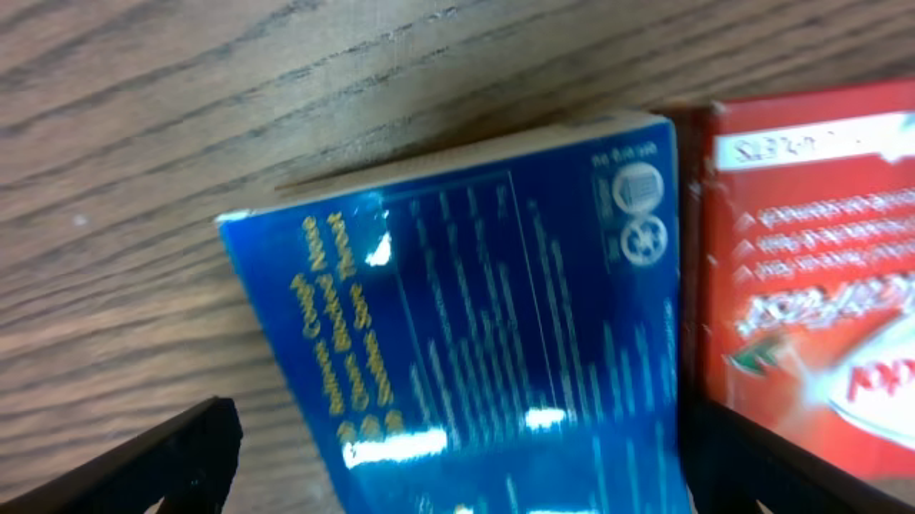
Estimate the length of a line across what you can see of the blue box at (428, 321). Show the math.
Actual span ≈ 7.4 cm
Edge pixels: (263, 328), (676, 312)
Apparent span = sqrt((676 - 263)^2 + (328 - 312)^2) = 413 px
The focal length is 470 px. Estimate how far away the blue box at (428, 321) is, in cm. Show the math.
Depth = focal length * actual span / apparent span = 470 * 7.4 / 413 = 8.4 cm
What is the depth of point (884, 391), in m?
0.095
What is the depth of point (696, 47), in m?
0.102
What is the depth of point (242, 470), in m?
0.138
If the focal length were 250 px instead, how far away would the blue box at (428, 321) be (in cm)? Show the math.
Depth = focal length * actual span / apparent span = 250 * 7.4 / 413 = 4.5 cm
